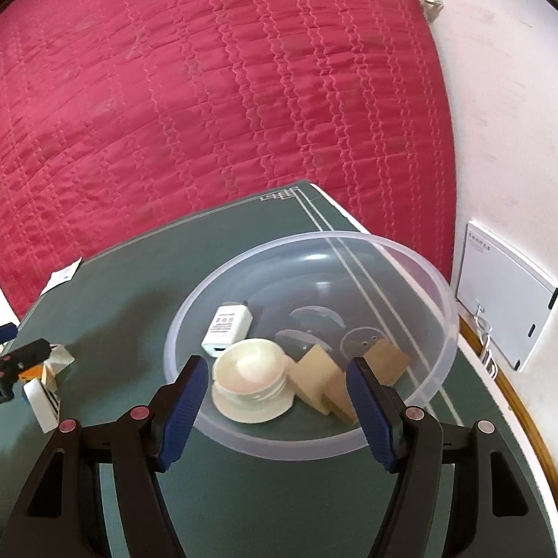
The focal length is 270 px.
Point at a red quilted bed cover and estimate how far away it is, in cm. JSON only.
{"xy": [101, 121], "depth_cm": 45.0}
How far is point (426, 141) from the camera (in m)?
0.573
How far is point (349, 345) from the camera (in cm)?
19.4
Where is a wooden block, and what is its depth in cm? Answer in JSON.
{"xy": [309, 376], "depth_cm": 15.9}
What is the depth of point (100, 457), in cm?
5.7
